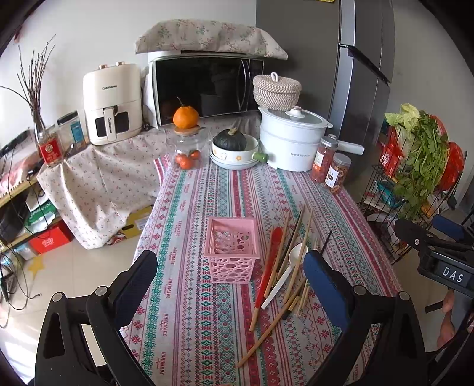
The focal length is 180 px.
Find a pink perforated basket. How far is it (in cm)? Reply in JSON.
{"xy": [231, 247], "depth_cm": 34.1}
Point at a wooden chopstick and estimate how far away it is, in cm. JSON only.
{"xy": [288, 303], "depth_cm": 26.8}
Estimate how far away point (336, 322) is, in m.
0.061
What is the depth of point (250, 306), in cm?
27.2
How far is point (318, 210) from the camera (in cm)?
46.1
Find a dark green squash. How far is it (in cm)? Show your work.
Location: (231, 139)
Edges: (213, 139), (246, 139)
Apparent span = 246 - 213 = 33 px
Actual span: about 10.4 cm
Distance = focal length * actual span / apparent span = 180 * 10.4 / 33 = 56.7 cm
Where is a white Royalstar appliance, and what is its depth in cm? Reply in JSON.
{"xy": [112, 95], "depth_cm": 44.6}
